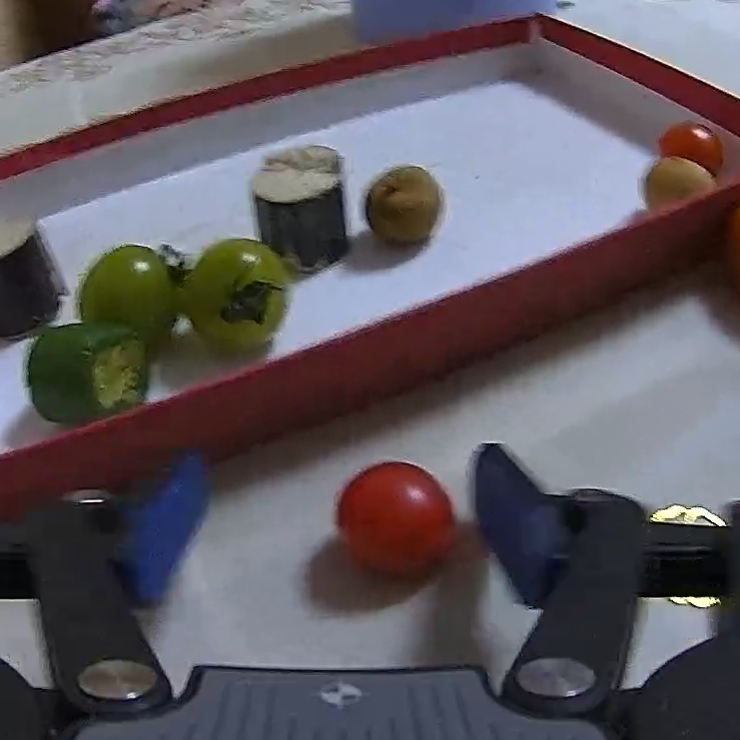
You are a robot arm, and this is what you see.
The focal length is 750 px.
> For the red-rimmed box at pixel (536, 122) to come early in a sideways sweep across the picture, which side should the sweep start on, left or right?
right
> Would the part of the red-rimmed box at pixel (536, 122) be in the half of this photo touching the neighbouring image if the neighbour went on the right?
yes
